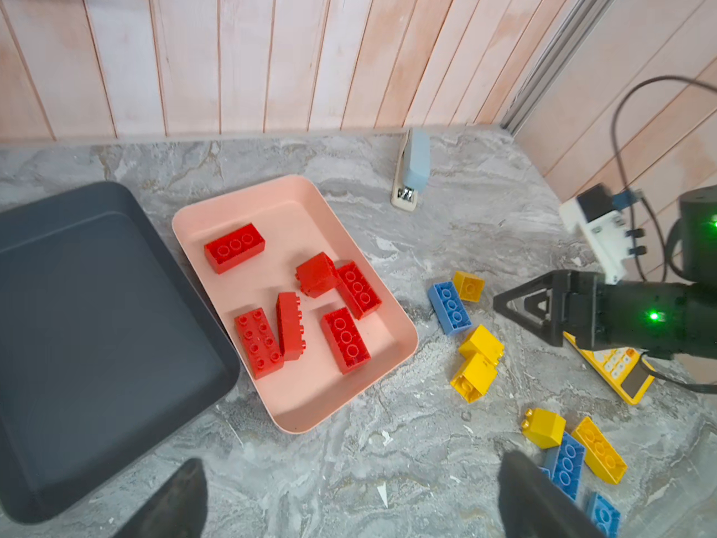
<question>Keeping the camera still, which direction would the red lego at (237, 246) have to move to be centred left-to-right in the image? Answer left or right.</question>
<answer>right</answer>
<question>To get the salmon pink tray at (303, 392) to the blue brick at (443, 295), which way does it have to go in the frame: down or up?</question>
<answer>up</answer>
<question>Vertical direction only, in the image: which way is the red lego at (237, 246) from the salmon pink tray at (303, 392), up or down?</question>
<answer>up</answer>
